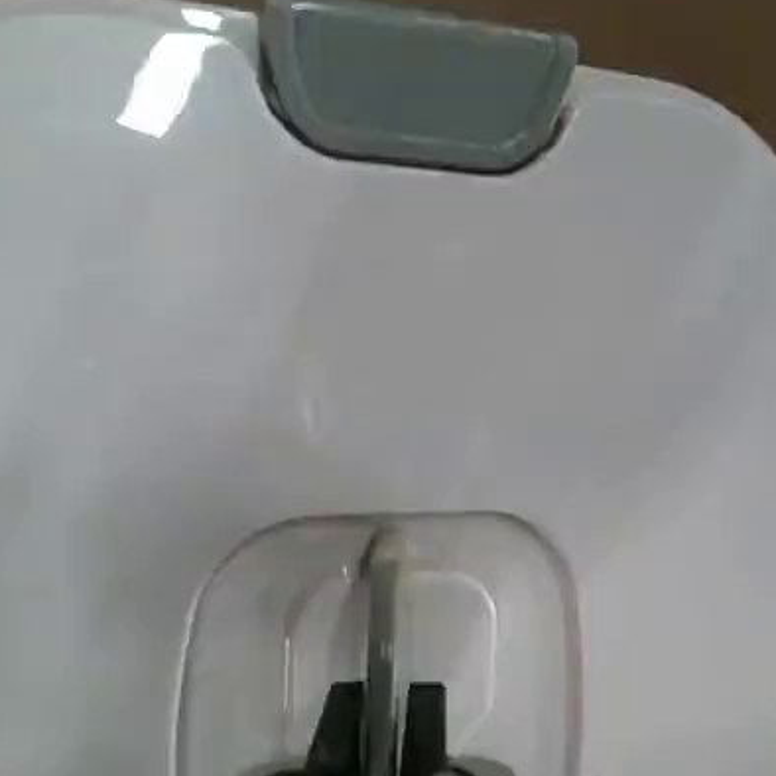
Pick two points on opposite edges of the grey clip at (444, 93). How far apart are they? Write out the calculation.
Real span: about 6.3 cm
Opposite edges: (261, 46), (560, 124)
Apparent span = sqrt((560 - 261)^2 + (124 - 46)^2) = 309 px
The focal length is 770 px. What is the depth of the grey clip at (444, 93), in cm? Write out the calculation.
Distance = focal length * real span / apparent span = 770 * 6.3 / 309 = 15.7 cm
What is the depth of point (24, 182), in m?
0.137
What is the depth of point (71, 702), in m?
0.155
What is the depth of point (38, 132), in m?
0.137
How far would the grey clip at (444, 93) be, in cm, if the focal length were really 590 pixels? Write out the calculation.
Distance = focal length * real span / apparent span = 590 * 6.3 / 309 = 12.0 cm
